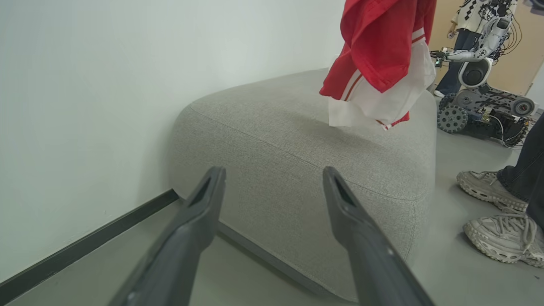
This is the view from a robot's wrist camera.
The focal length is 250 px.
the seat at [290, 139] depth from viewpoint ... 43.9 cm.
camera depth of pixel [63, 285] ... 44.5 cm.
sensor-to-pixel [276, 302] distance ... 50.0 cm.
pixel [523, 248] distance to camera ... 65.3 cm.
